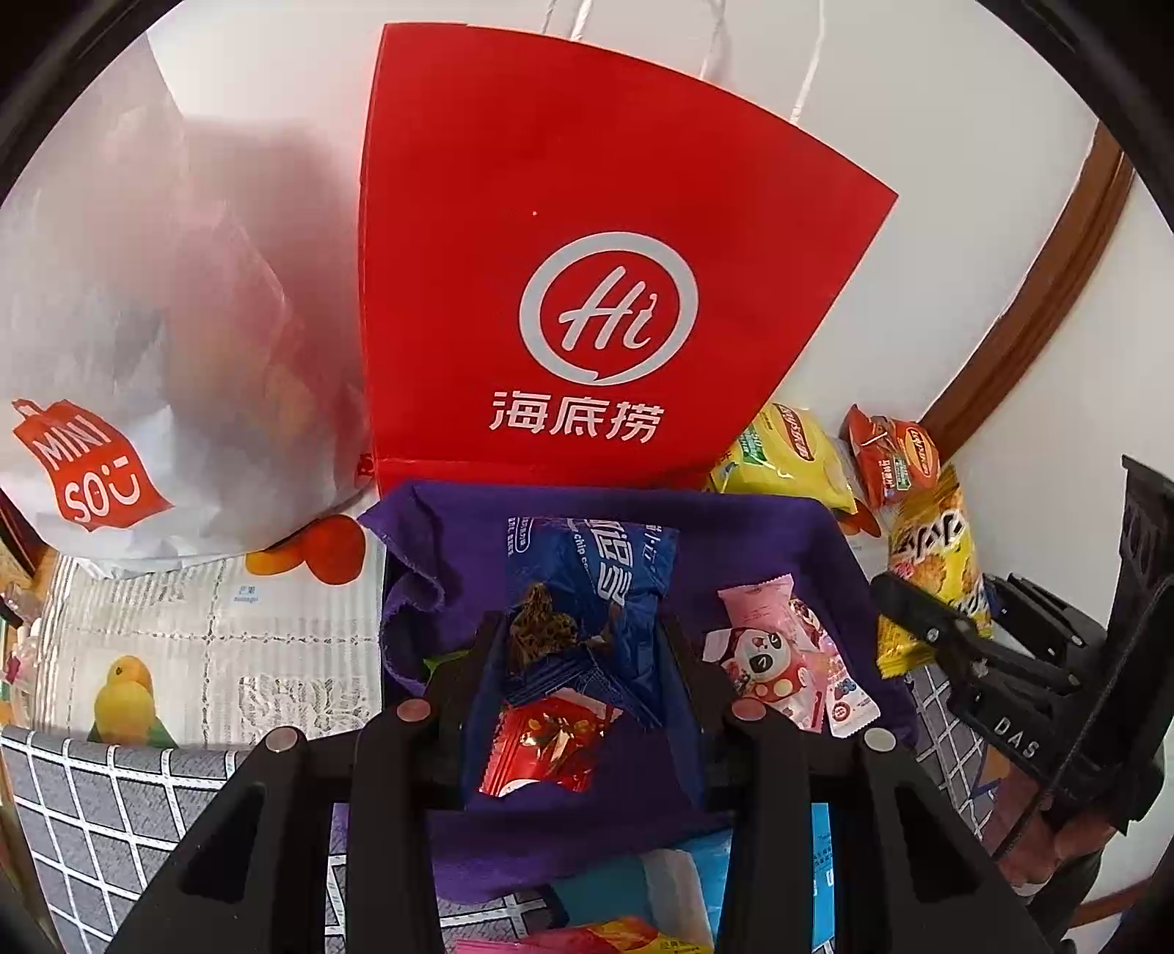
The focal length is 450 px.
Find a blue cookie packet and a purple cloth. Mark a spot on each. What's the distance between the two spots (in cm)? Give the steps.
Blue cookie packet: pixel (605, 574), depth ~ 11.6 cm
Purple cloth: pixel (442, 534), depth ~ 26.5 cm
Difference across the image ~ 9.0 cm
Depth difference = 26.5 - 11.6 = 14.9 cm
Distance = sqrt(difference across the image**2 + depth difference**2) = sqrt(9.0**2 + 14.9**2) = 17.4 cm
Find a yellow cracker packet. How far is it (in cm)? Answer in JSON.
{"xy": [784, 452], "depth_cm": 35.6}
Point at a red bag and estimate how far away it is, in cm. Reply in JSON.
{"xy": [601, 253], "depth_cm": 16.5}
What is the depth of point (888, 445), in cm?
42.9
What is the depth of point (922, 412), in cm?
50.0
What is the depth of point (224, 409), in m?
0.148
